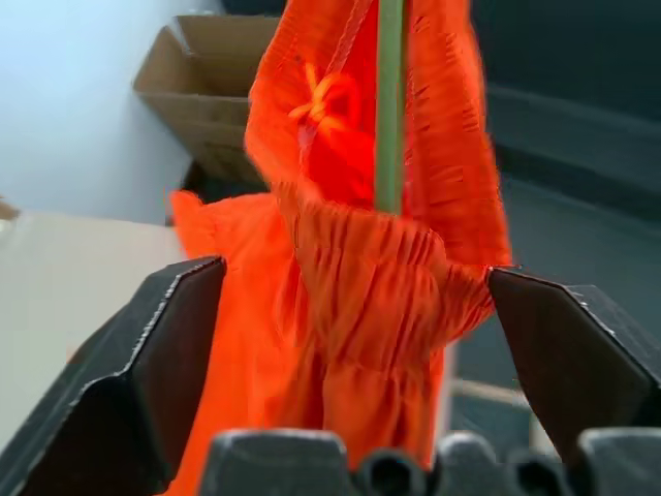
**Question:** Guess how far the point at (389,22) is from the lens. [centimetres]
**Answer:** 10.7 centimetres.

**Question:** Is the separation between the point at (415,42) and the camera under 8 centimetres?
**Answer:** No.

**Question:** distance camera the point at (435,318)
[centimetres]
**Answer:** 9.7 centimetres.

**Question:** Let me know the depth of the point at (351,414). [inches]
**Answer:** 3.7 inches.

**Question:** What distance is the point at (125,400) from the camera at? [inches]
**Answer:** 2.3 inches.

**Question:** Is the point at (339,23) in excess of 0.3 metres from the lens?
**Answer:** No.

